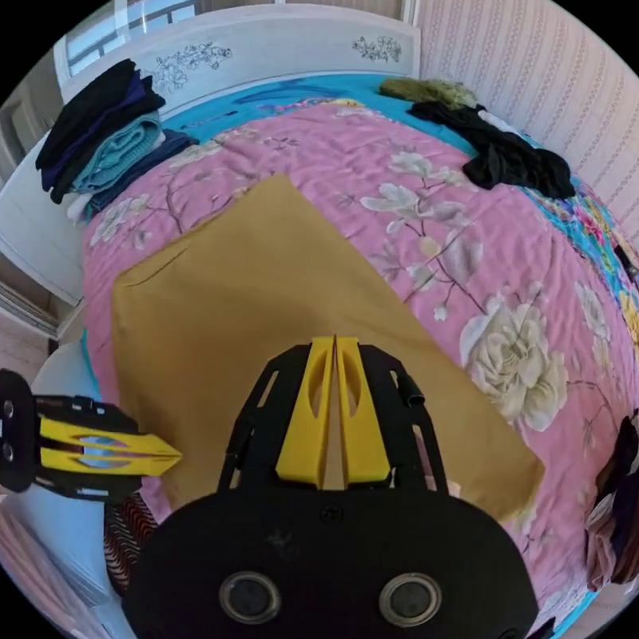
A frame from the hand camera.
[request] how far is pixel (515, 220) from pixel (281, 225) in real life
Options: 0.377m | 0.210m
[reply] 0.377m
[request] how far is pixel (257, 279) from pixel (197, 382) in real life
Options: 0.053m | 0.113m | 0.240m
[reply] 0.113m
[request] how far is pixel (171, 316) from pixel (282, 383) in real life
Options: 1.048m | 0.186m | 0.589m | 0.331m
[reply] 0.186m
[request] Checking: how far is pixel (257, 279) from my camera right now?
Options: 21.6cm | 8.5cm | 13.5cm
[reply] 21.6cm
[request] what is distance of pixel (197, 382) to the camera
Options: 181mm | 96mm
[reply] 181mm
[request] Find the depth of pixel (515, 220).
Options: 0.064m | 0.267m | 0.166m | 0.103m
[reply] 0.267m
